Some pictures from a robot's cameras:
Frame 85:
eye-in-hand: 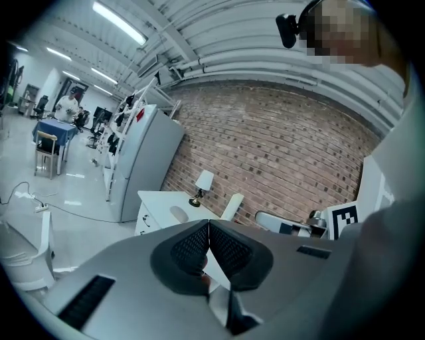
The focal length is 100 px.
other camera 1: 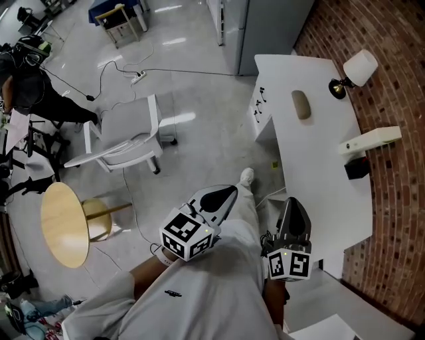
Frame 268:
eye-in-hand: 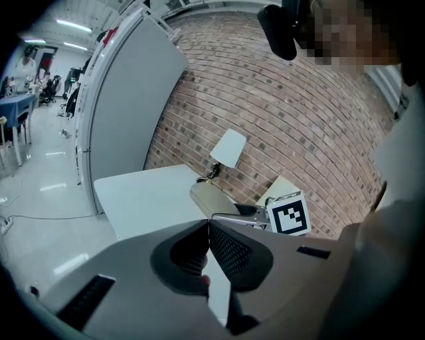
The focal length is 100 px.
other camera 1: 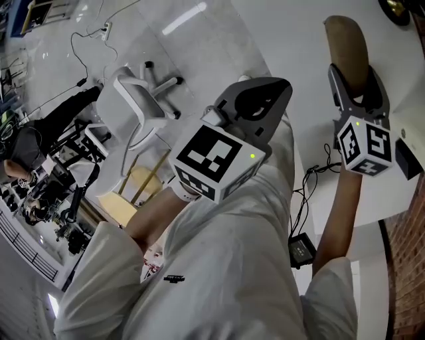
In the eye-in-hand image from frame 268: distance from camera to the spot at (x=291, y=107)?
The depth is 47.3 cm.
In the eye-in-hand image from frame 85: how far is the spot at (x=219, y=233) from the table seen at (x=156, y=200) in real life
~85.0 cm
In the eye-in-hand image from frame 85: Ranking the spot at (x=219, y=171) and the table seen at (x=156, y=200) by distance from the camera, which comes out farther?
The spot at (x=219, y=171) lies farther out.
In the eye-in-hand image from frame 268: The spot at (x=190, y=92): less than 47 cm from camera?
nope
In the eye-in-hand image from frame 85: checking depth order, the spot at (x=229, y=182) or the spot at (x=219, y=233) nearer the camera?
The spot at (x=219, y=233) is nearer the lens.
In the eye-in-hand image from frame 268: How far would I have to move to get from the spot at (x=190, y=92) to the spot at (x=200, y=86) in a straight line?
The distance is about 9.2 cm.
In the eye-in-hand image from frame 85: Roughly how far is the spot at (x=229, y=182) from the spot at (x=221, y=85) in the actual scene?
It comes to 152.6 cm.
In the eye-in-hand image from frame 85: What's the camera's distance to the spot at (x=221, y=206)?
About 102.2 cm.
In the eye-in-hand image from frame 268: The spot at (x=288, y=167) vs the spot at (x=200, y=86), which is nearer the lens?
Looks like the spot at (x=288, y=167).
